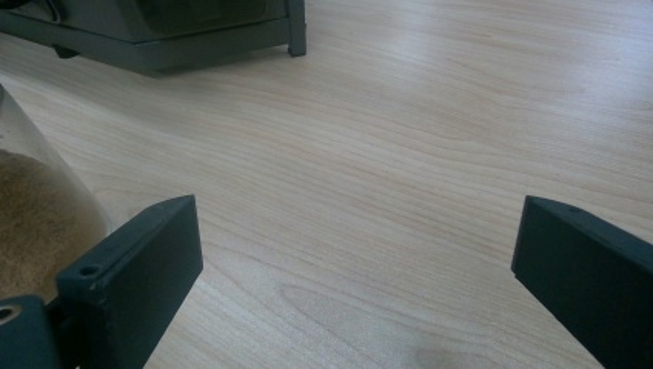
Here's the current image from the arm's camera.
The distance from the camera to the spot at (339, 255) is 10.5 centimetres.
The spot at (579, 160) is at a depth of 13.5 centimetres.
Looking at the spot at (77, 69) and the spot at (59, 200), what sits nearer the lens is the spot at (59, 200).
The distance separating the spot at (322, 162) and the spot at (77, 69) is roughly 16.4 centimetres.
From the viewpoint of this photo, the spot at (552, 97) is 16.9 centimetres away.
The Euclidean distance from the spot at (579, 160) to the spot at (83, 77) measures 24.9 centimetres.
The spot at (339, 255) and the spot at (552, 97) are 14.4 centimetres apart.
